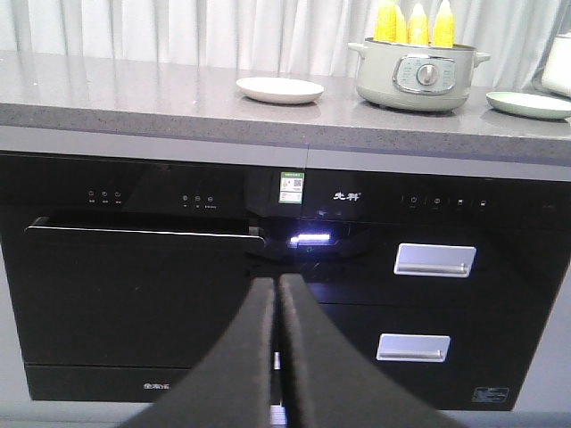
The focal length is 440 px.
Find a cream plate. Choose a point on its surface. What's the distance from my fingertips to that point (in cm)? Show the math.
Where the fingertips would meet: at (275, 305), depth ≈ 12.0 cm
Cream plate: at (290, 94), depth ≈ 89.9 cm
Forward = object depth − fingertip depth = 89.9 − 12.0 = 77.9 cm
Right of the fingertips ≈ 3.2 cm
Down from the fingertips ≈ -23.9 cm
Distance = √(forward² + right² + down²) = √(77.9² + 3.2² + (-23.9)²) = 81.5 cm
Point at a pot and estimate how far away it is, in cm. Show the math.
Location: (401, 76)
Edge pixels: (415, 109), (420, 45)
Span in the image = √((420 − 415)² + (109 − 45)²) = 64 px
True span ≈ 12.5 cm
Depth = focal length × true span ÷ span in the image = 440 × 12.5 ÷ 64 = 85.9 cm
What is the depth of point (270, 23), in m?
1.321
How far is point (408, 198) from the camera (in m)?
0.876
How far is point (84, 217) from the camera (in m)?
0.863
